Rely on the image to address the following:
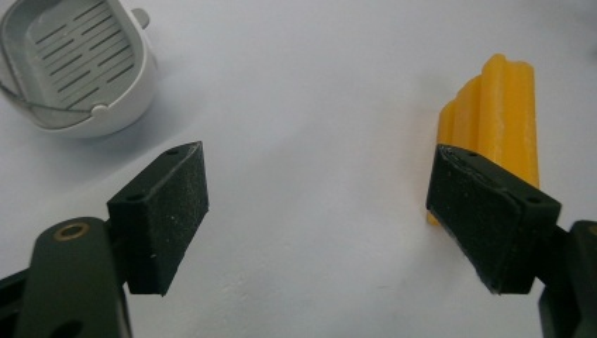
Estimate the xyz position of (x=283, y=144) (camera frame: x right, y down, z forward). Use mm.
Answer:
(-12, -19, 236)

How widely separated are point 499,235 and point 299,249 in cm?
14.3

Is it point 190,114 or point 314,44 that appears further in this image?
point 314,44

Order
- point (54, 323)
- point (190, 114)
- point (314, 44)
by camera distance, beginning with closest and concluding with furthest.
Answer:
point (54, 323) < point (190, 114) < point (314, 44)

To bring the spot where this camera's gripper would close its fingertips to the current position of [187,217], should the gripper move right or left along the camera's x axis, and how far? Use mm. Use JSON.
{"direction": "left", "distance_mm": 37}

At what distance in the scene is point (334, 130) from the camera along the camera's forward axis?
0.810ft

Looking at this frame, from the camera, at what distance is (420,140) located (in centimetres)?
25.3

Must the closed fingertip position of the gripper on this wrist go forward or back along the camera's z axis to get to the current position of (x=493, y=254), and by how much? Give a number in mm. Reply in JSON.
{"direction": "back", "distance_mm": 31}

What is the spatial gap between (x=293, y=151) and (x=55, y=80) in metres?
0.170

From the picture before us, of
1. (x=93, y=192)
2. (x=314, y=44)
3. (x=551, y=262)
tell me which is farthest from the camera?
(x=314, y=44)

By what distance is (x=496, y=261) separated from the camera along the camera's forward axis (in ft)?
0.250

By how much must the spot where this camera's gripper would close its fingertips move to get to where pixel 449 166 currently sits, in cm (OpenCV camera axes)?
(4.1, 0.4, -1.5)

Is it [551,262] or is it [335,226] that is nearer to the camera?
[551,262]

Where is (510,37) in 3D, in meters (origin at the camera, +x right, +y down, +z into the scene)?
(0.223, -0.139, 0.319)

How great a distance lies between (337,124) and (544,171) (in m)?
0.179

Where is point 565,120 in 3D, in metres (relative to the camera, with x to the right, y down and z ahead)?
(0.247, -0.045, 0.281)

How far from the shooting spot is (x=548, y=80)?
0.299m

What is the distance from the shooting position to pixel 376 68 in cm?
28.1

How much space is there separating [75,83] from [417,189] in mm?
254

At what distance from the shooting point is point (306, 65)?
0.272m

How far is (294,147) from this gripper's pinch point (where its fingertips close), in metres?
0.129

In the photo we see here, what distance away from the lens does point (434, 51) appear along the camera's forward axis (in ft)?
0.978

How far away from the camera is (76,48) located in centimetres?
21.2

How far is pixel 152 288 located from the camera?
75 millimetres

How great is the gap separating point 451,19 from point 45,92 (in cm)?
36.6

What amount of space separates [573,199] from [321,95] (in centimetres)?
22.2
